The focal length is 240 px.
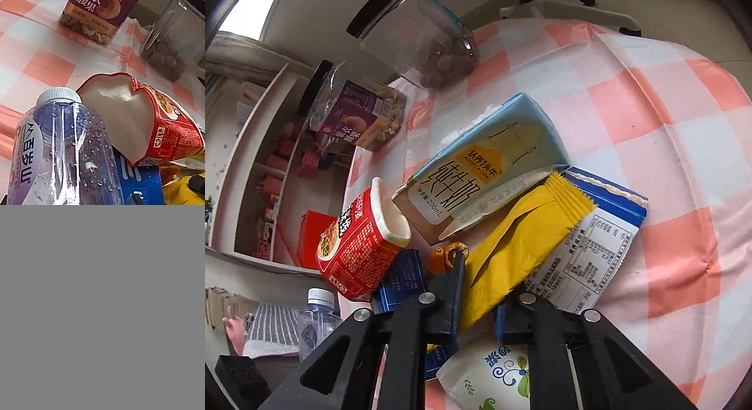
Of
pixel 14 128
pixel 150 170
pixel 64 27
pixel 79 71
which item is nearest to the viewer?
pixel 150 170

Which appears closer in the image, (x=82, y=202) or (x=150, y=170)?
(x=82, y=202)

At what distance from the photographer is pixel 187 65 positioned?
1.342 ft

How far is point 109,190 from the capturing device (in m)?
0.10

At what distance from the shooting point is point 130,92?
7.78 inches

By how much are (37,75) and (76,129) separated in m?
0.18

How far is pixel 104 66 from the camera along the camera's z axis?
351 millimetres

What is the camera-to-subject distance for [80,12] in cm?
35.3

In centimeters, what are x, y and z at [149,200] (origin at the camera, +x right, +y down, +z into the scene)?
(4.1, 8.1, 18.3)

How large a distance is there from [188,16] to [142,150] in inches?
10.32

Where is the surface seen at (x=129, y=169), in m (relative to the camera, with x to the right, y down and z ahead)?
(0.024, 0.057, 0.197)

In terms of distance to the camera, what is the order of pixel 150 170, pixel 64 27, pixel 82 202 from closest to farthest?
pixel 82 202
pixel 150 170
pixel 64 27

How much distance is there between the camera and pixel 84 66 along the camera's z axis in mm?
330

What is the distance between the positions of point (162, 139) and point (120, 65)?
0.652 ft

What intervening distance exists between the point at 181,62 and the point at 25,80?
10.84 inches

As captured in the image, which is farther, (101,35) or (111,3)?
(101,35)

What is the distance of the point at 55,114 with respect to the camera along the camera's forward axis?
0.12m

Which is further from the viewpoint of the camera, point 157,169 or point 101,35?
point 101,35

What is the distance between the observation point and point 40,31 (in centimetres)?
33.9

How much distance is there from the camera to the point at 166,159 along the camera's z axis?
198mm

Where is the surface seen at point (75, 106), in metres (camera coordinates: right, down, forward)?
(-0.015, 0.002, 0.131)

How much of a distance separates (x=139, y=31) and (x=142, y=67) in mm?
129

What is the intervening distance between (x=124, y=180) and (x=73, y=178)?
102 millimetres
